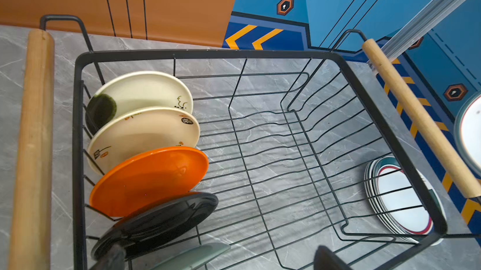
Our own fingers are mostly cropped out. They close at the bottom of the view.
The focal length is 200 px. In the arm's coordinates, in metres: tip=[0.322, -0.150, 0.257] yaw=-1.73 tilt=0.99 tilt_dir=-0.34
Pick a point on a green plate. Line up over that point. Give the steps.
Green plate: at (177, 265)
Spot straight below the gripper: (189, 260)
Error right in the image ≈ -0.010 m
Error up in the image ≈ -0.004 m
Image right, in the arm's axes = (cos(yaw), sin(yaw)) = (cos(-1.73), sin(-1.73)) = (-0.159, -0.987)
Image up, in the arm's axes = (-sin(yaw), cos(yaw)) = (0.987, -0.159)
Move = error right · image right + error up · image up = -0.010 · (-0.159, -0.987) + (-0.004) · (0.987, -0.159) = (-0.002, 0.011) m
Goal = tip + move = (0.322, -0.150) + (-0.002, 0.011) = (0.320, -0.139) m
Length of the move = √((-0.002)² + 0.011²) = 0.011 m
Lined up to begin with (within 0.02 m)? 0.011 < 0.02, so yes
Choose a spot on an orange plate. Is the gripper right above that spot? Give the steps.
Orange plate: at (149, 177)
Spot straight below the gripper: (189, 260)
Error right in the image ≈ -0.048 m
Error up in the image ≈ 0.092 m
Image right, in the arm's axes = (cos(yaw), sin(yaw)) = (cos(-1.73), sin(-1.73)) = (-0.159, -0.987)
Image up, in the arm's axes = (-sin(yaw), cos(yaw)) = (0.987, -0.159)
Move = error right · image right + error up · image up = -0.048 · (-0.159, -0.987) + 0.092 · (0.987, -0.159) = (0.098, 0.033) m
Goal = tip + move = (0.322, -0.150) + (0.098, 0.033) = (0.420, -0.117) m
Length of the move = √(0.098² + 0.033²) = 0.103 m
Lined up (within 0.02 m)? 0.103 ≥ 0.02, so no
